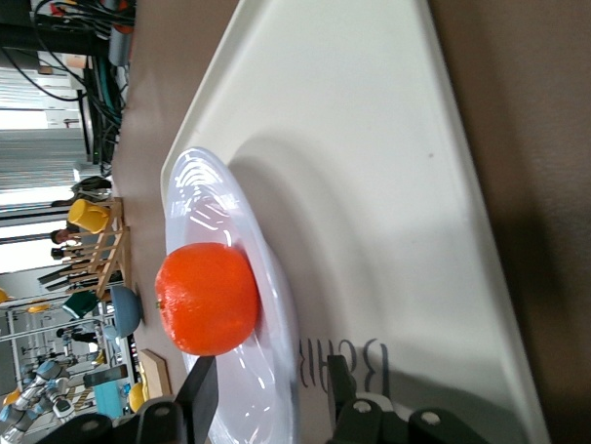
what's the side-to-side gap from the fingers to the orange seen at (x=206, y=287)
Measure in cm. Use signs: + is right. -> -4.2
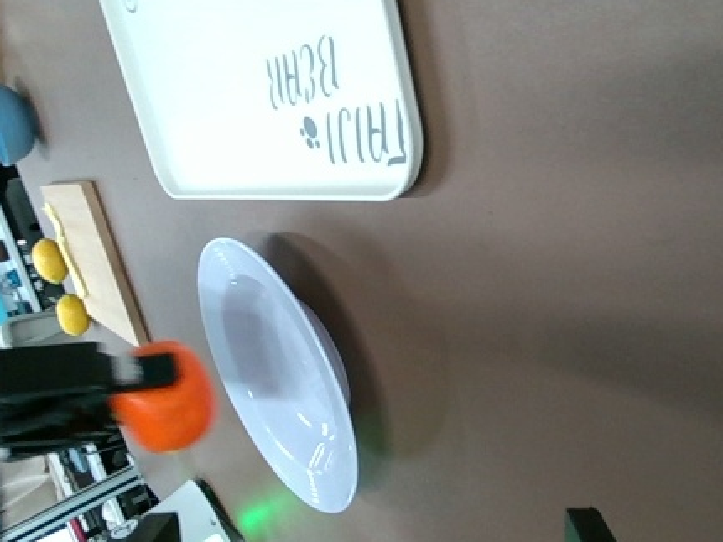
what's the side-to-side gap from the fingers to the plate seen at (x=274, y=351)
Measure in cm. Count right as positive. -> -10.1
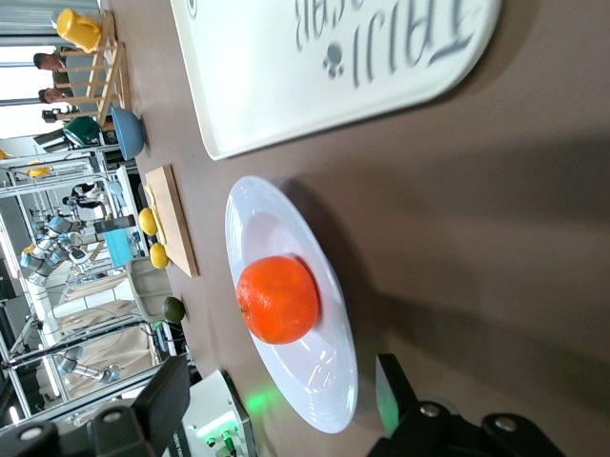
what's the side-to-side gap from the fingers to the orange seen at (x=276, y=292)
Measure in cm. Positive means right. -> -1.2
